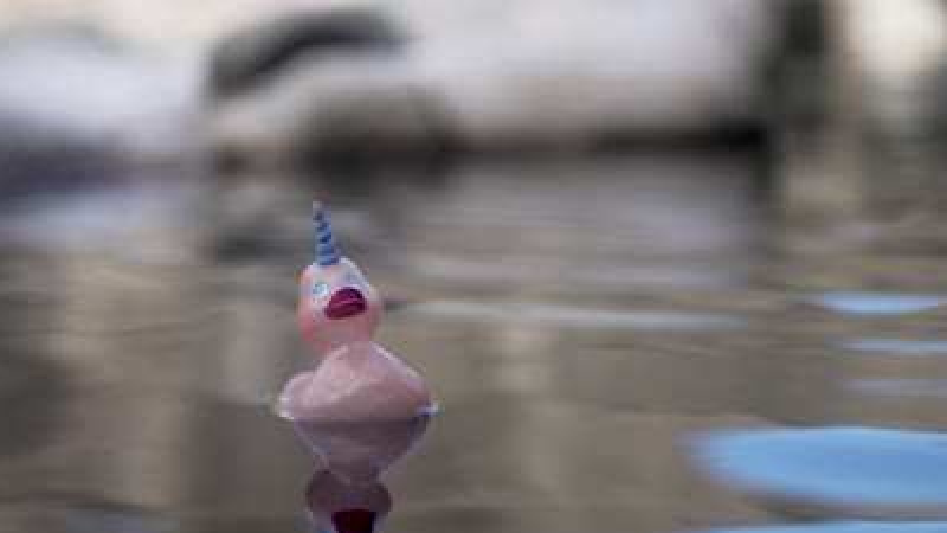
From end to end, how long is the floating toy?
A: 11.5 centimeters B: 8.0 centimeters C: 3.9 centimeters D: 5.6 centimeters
B
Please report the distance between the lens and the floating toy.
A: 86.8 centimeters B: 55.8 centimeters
A
